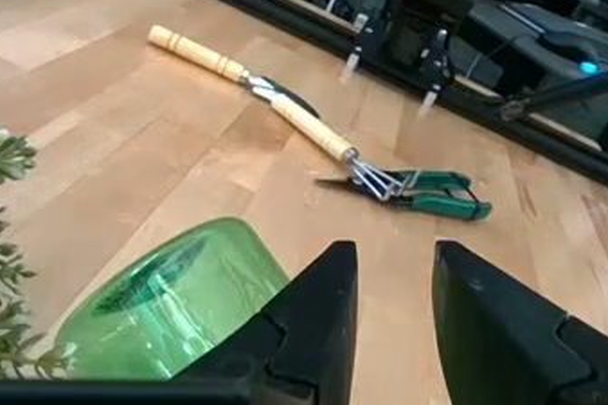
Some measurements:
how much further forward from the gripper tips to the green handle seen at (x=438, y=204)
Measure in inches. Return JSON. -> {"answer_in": 14.2}
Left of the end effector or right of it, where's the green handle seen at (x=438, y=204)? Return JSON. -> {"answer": "right"}
